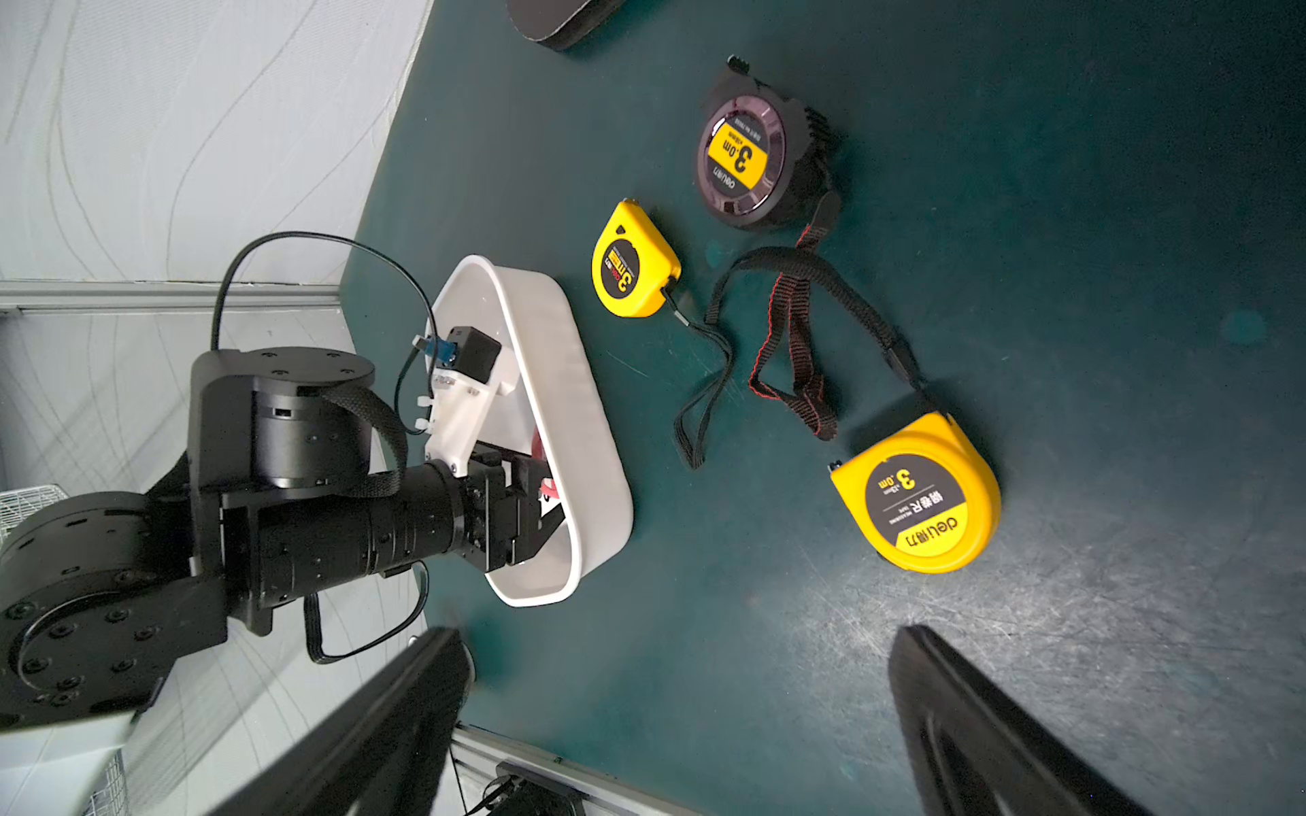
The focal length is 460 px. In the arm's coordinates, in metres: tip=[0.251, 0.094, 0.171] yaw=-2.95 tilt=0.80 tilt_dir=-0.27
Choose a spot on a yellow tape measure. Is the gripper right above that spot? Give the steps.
Yellow tape measure: at (918, 488)
Where the gripper would land: (888, 492)
Gap right in the picture ≈ 0.011 m
Gap up in the picture ≈ 0.004 m
Picture right, in the arm's axes = (cos(yaw), sin(yaw)) = (cos(-2.95), sin(-2.95)) = (-0.982, -0.190)
Picture up, in the arm's axes = (-sin(yaw), cos(yaw)) = (0.190, -0.982)
Move = gap right × picture right + gap up × picture up = 0.011 × (-0.982, -0.190) + 0.004 × (0.190, -0.982) = (-0.010, -0.006) m
Goal = tip + move = (0.251, 0.094) + (-0.010, -0.006) = (0.241, 0.088) m
Distance to move = √((-0.010)² + (-0.006)²) = 0.012 m
Lined up (within 0.02 m)? 0.012 < 0.02, so yes
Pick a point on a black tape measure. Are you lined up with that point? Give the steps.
Black tape measure: at (764, 143)
Where the gripper would land: (888, 492)
Gap right in the picture ≈ -0.057 m
Gap up in the picture ≈ 0.139 m
Picture right, in the arm's axes = (cos(yaw), sin(yaw)) = (cos(-2.95), sin(-2.95)) = (-0.982, -0.190)
Picture up, in the arm's axes = (-sin(yaw), cos(yaw)) = (0.190, -0.982)
Move = gap right × picture right + gap up × picture up = -0.057 × (-0.982, -0.190) + 0.139 × (0.190, -0.982) = (0.082, -0.126) m
Goal = tip + move = (0.251, 0.094) + (0.082, -0.126) = (0.333, -0.032) m
Distance to move = √(0.082² + (-0.126)²) = 0.150 m
Lined up (within 0.02 m)? 0.150 ≥ 0.02, so no
